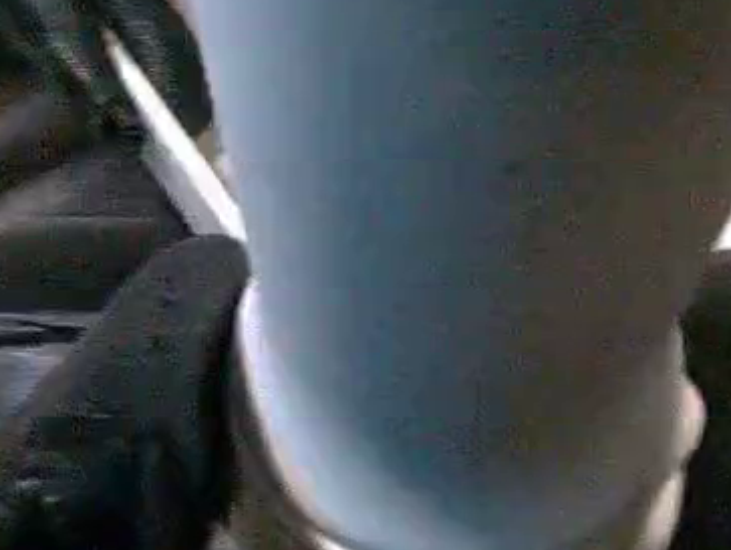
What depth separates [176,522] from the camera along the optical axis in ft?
0.252

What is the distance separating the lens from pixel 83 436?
72mm

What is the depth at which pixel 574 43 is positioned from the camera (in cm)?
3.9

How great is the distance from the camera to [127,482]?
0.235ft

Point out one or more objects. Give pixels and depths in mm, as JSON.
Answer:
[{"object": "leg", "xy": [514, 103], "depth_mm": 42}]

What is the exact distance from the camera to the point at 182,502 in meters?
0.077
